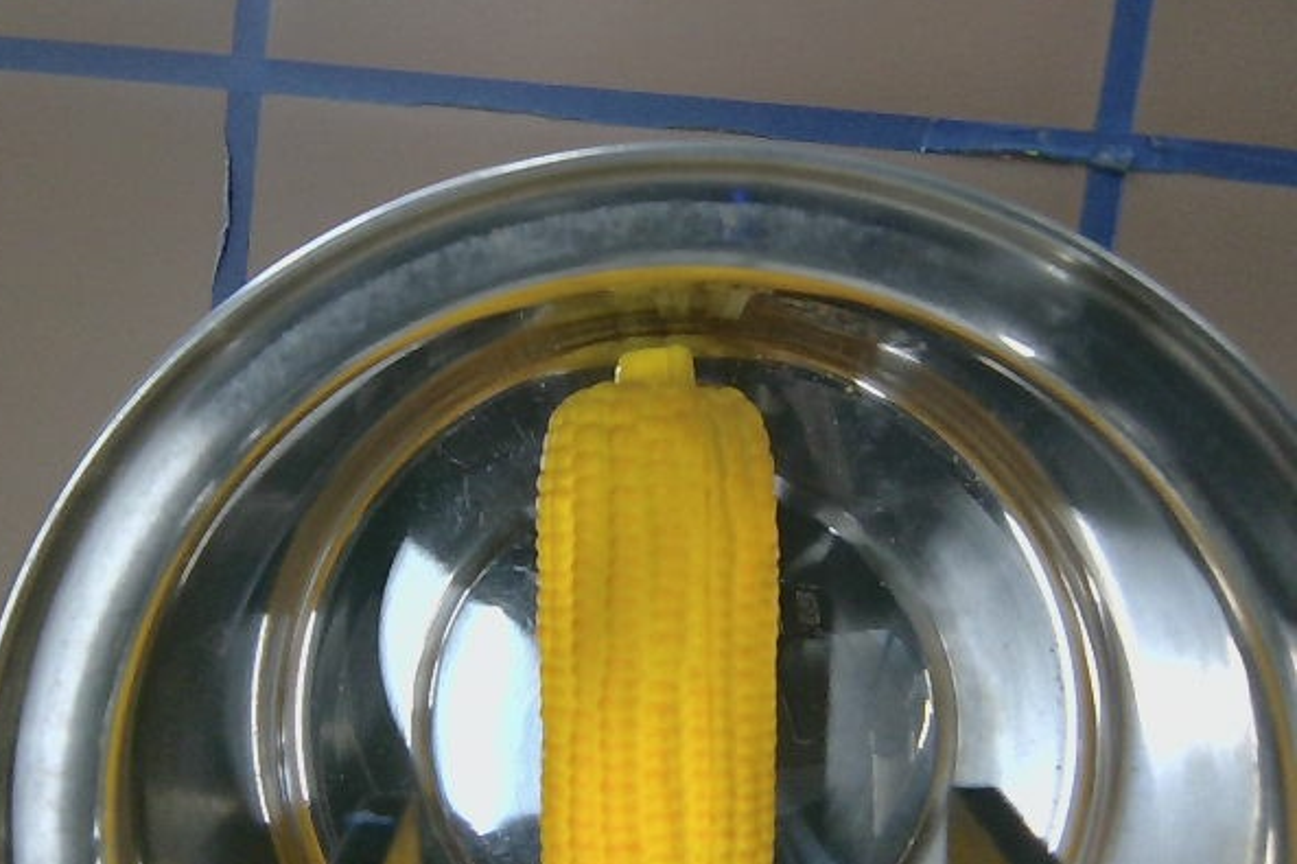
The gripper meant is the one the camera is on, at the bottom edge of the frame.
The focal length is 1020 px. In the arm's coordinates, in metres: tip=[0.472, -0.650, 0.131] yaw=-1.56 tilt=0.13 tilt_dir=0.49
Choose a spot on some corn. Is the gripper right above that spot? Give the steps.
Corn: at (657, 504)
Going straight down, the gripper lands at: (676, 762)
Gap right in the picture ≈ -0.002 m
Gap up in the picture ≈ 0.050 m
Picture right, in the arm's axes = (cos(yaw), sin(yaw)) = (cos(-1.56), sin(-1.56)) = (0.011, -1.000)
Picture up, in the arm's axes = (-sin(yaw), cos(yaw)) = (1.000, 0.011)
Move = gap right * picture right + gap up * picture up = -0.002 * (0.011, -1.000) + 0.050 * (1.000, 0.011) = (0.050, 0.003) m
Goal = tip + move = (0.472, -0.650) + (0.050, 0.003) = (0.522, -0.647) m
Distance to move = sqrt(0.050^2 + 0.003^2) = 0.050 m
Lined up (within 0.02 m)? 0.050 >= 0.02, so no
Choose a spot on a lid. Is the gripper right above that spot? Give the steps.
Lid: at (270, 628)
Going straight down, the gripper lands at: (676, 762)
Gap right in the picture ≈ -0.087 m
Gap up in the picture ≈ 0.024 m
Picture right, in the arm's axes = (cos(yaw), sin(yaw)) = (cos(-1.56), sin(-1.56)) = (0.011, -1.000)
Picture up, in the arm's axes = (-sin(yaw), cos(yaw)) = (1.000, 0.011)
Move = gap right * picture right + gap up * picture up = -0.087 * (0.011, -1.000) + 0.024 * (1.000, 0.011) = (0.023, 0.087) m
Goal = tip + move = (0.472, -0.650) + (0.023, 0.087) = (0.495, -0.563) m
Distance to move = sqrt(0.023^2 + 0.087^2) = 0.090 m
Lined up (within 0.02 m)? 0.090 >= 0.02, so no
